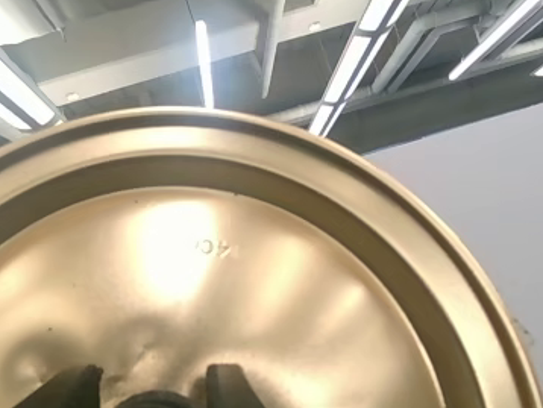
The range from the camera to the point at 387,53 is 459 centimetres.
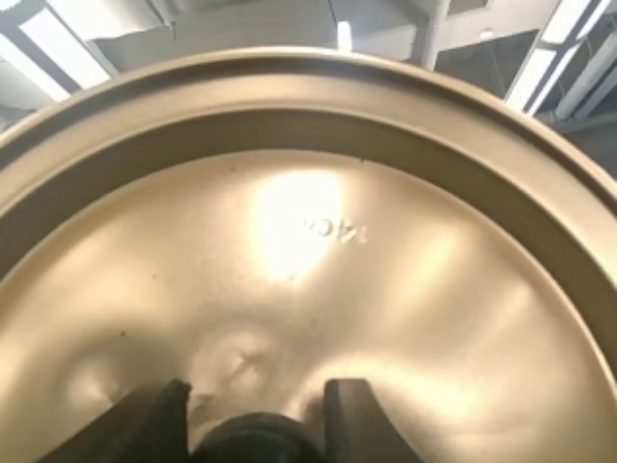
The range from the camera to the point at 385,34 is 337 centimetres.
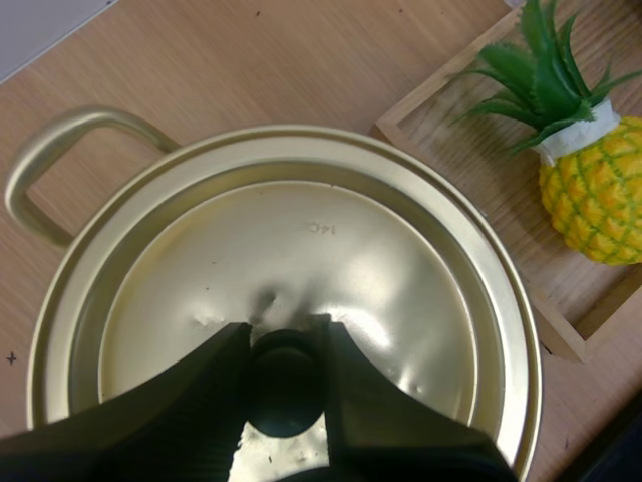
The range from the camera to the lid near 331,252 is 14 centimetres.
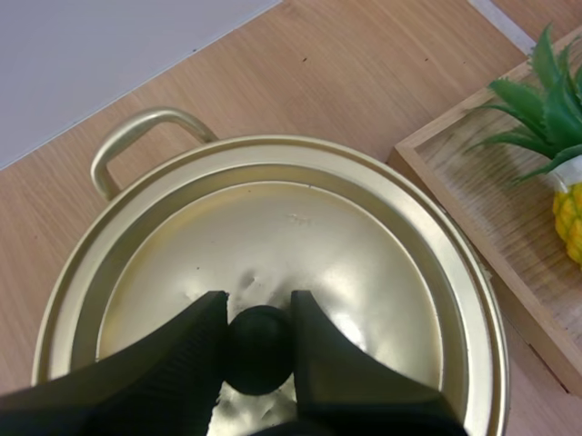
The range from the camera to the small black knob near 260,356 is 11 centimetres.
